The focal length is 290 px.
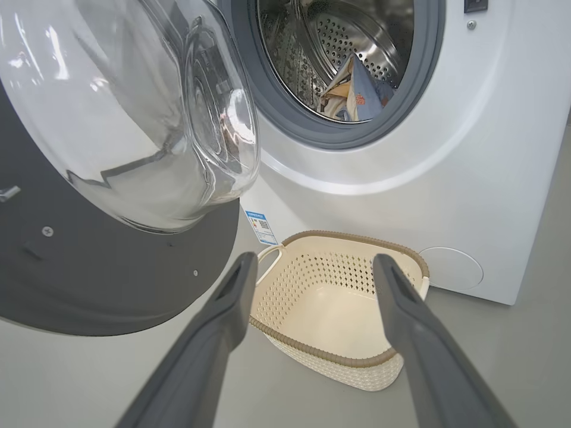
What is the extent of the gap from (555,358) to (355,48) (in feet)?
2.08

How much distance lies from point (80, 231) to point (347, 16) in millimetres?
626

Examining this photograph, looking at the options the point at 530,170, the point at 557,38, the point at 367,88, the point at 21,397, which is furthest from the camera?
the point at 21,397

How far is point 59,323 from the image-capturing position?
195mm

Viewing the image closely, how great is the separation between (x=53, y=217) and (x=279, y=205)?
1.370 feet

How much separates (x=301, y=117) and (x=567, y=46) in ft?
1.09

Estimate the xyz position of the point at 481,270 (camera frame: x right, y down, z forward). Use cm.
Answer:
(28.1, 8.2, 39.9)

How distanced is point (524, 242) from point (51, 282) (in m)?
0.47

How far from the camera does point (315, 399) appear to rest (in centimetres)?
42.4

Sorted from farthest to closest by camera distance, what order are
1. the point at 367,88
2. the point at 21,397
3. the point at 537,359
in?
1. the point at 21,397
2. the point at 367,88
3. the point at 537,359

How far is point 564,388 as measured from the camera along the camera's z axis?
326mm

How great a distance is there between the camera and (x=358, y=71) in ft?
1.65

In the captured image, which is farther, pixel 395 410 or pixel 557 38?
pixel 395 410

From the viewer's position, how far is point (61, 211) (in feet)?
0.66

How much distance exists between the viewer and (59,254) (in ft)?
0.64

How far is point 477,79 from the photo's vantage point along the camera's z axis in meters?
0.28

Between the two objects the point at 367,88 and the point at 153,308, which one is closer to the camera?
the point at 153,308

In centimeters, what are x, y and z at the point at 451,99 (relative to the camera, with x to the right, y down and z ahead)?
(18.2, -12.6, 30.5)

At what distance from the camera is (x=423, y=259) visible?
1.476 ft

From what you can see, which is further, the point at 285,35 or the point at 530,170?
the point at 285,35

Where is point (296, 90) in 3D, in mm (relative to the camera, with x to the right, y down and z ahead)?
(21, -240, 561)

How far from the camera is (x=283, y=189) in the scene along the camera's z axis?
1.794 ft

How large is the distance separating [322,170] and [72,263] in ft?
1.18
